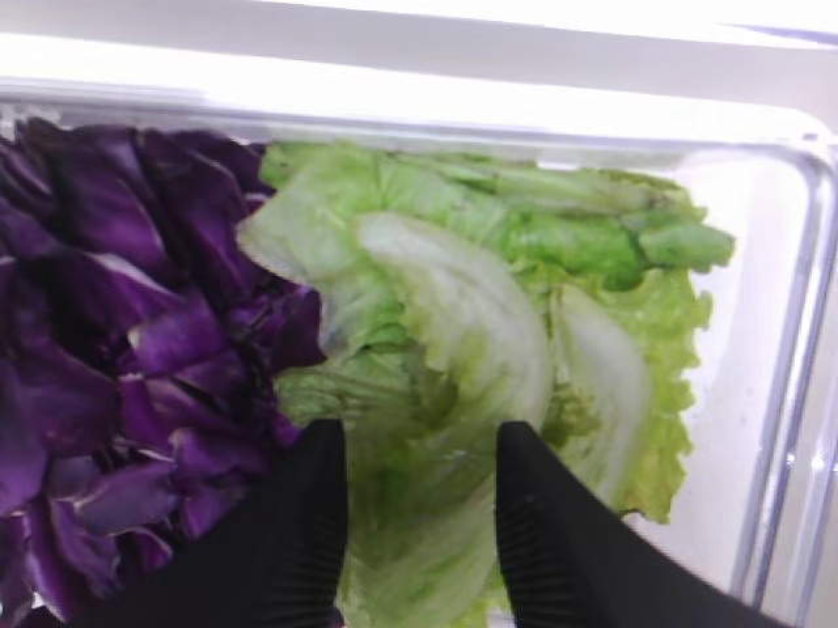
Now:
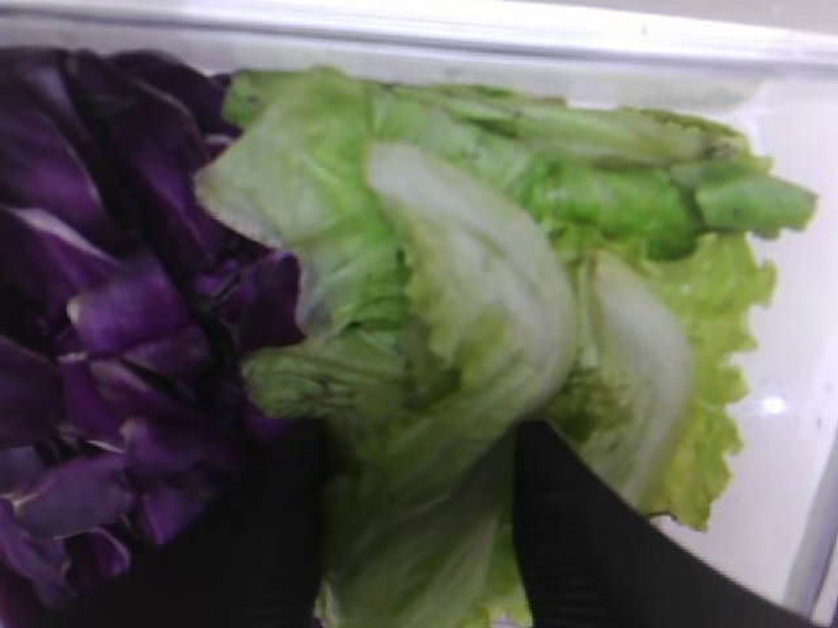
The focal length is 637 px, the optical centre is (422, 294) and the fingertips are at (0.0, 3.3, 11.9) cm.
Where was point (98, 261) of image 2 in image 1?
[161, 295]
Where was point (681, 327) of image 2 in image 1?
[637, 347]
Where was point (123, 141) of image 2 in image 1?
[179, 200]
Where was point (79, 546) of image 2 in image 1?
[126, 544]
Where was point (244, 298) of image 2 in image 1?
[275, 326]
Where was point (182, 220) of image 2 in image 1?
[224, 262]
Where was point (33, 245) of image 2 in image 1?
[106, 283]
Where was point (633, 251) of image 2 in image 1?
[591, 284]
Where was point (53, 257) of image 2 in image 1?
[122, 292]
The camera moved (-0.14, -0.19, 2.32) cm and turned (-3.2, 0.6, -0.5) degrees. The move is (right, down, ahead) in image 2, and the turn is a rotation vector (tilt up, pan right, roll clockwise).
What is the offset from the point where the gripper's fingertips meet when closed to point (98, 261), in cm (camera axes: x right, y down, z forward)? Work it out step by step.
In image 1: (161, 295)
Lens distortion: small
With the camera's turn undone = (161, 295) rotated by (3.2, -0.6, 0.5) degrees = (153, 257)
Disparity in x = 153 - 98 = 55 px
Pixels from centre = 153 - 422 = -269 px
Depth = (focal length * move right - pixels from centre * move ahead) / disparity = (637 * (-0.14) - (-269) * 2.32) / 55 = (-89.18 - (-624.08)) / 55 = 534.9 / 55 = 9.7 cm
Right of the camera = (x - centre x) * depth / focal length = (98 - 422) * 9.7 / 637 = -4.9 cm
Down from the camera = (y - centre y) * depth / focal length = (261 - 294) * 9.7 / 637 = -0.5 cm
From the fingertips = (right, down, depth) - fingertips = (-4.9, -0.5, 9.7) - (0.0, 3.3, 11.9) = (-4.9, -3.8, -2.2) cm
Between the fingers? no
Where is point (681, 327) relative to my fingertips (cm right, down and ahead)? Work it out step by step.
In image 1: (637, 347)
Lens distortion: small
With the camera's turn undone = (637, 347) rotated by (3.2, -0.6, 0.5) degrees = (629, 313)
Disparity in x = 629 - 681 = -52 px
Pixels from centre = 629 - 422 = 207 px
Depth = (focal length * move right - pixels from centre * move ahead) / disparity = (637 * (-0.14) - 207 * 2.32) / (-52) = (-89.18 - 480.24) / (-52) = -569.42 / (-52) = 11.0 cm
Right of the camera = (x - centre x) * depth / focal length = (681 - 422) * 11.0 / 637 = 4.5 cm
Down from the camera = (y - centre y) * depth / focal length = (327 - 294) * 11.0 / 637 = 0.6 cm
From the fingertips = (right, down, depth) - fingertips = (4.5, 0.6, 11.0) - (0.0, 3.3, 11.9) = (4.5, -2.7, -0.9) cm
Between the fingers? no
